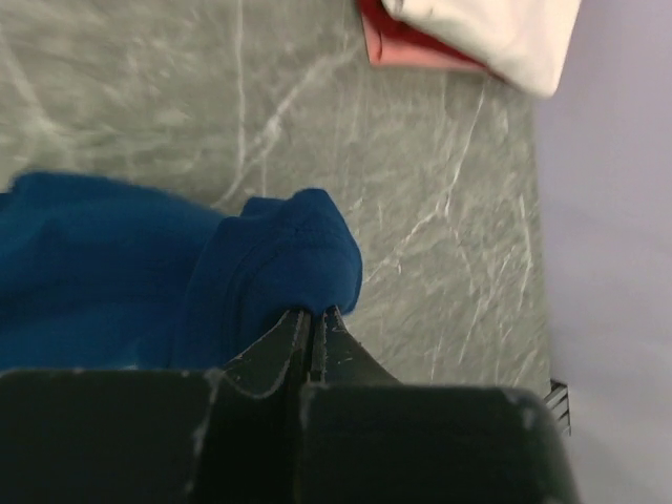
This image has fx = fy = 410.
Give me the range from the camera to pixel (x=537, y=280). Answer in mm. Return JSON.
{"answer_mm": 566}
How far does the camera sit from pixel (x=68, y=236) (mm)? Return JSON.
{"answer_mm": 240}
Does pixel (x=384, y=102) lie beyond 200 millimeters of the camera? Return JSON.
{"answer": true}
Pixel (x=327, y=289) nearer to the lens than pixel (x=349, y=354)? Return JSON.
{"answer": false}
